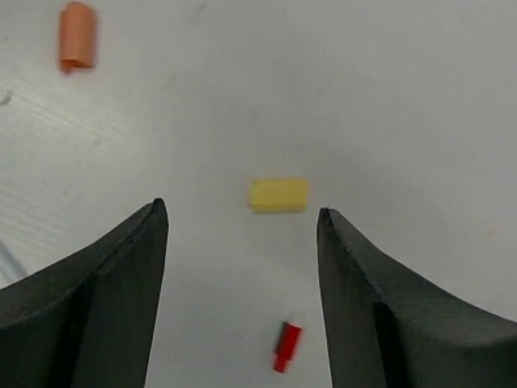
If a plate must go to the left of both the orange marker at column 78, row 21 and the yellow marker at column 272, row 193 in the image, which one must it go beside, the yellow marker at column 272, row 193 or the orange marker at column 78, row 21?

the orange marker

Is it false that the orange marker at column 78, row 21 sits right of the photo's centre?

yes

